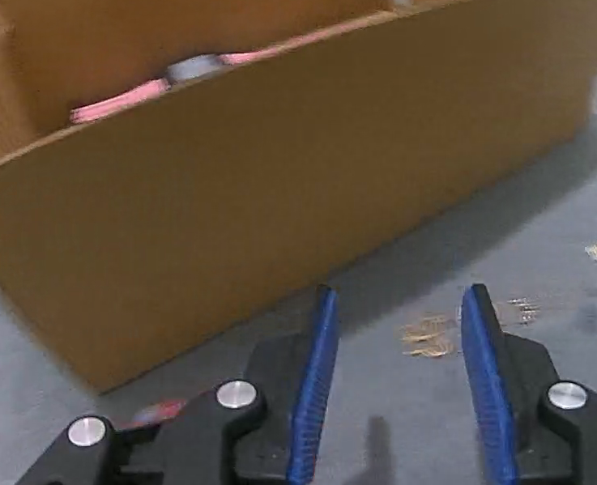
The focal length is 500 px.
Question: The spot at pixel column 198, row 184 or the spot at pixel column 15, row 416, farther from camera?
A: the spot at pixel column 15, row 416
B: the spot at pixel column 198, row 184
Answer: A: the spot at pixel column 15, row 416

Question: The spot at pixel column 29, row 57 or the spot at pixel column 462, row 254, farther from camera?
A: the spot at pixel column 29, row 57
B: the spot at pixel column 462, row 254
Answer: A: the spot at pixel column 29, row 57

Question: The spot at pixel column 300, row 321 or the spot at pixel column 359, row 49, farther from camera?
A: the spot at pixel column 359, row 49
B: the spot at pixel column 300, row 321
Answer: B: the spot at pixel column 300, row 321

